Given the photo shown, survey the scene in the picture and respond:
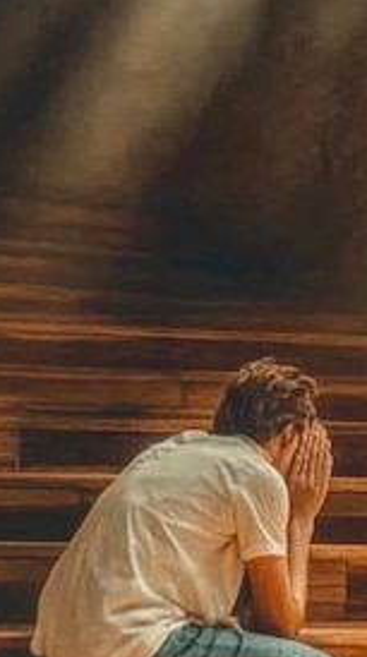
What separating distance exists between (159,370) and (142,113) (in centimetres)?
306

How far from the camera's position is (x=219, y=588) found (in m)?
3.51

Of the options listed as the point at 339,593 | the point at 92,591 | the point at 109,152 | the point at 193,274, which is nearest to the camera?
the point at 92,591

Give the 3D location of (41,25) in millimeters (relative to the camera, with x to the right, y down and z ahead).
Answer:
(-630, -1349, 8272)

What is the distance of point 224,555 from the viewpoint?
350cm

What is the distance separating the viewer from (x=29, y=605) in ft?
12.7

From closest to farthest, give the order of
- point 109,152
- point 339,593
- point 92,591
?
1. point 92,591
2. point 339,593
3. point 109,152

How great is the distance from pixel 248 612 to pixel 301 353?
174cm

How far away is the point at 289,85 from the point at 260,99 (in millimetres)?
285

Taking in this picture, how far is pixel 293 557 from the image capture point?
3.61 metres

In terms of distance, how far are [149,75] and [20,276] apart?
2151 millimetres

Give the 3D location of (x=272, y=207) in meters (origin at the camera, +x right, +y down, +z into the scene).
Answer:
(0.35, -0.48, 7.41)

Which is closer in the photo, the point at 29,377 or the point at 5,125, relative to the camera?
the point at 29,377

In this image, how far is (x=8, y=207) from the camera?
6.78m

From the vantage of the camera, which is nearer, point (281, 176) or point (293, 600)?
point (293, 600)

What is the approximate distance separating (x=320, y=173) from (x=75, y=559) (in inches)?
147

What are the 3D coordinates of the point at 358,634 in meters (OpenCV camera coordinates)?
(0.35, 0.61, 3.77)

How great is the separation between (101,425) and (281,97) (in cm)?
306

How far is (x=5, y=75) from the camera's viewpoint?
8124mm

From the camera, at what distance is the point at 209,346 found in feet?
16.9

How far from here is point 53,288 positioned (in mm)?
5862

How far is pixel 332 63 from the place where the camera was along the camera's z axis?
22.4 feet

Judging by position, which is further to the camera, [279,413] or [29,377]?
[29,377]
